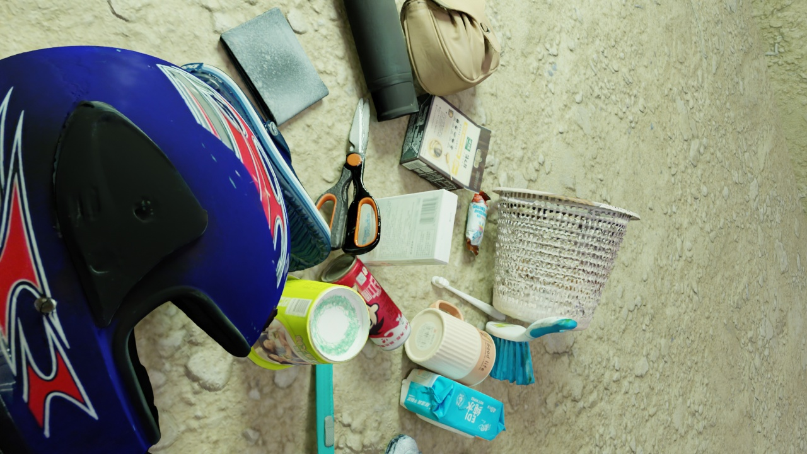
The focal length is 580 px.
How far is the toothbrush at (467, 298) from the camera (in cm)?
90.1
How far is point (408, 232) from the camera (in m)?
0.700
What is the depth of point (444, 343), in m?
0.780
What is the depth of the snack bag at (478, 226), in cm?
91.3
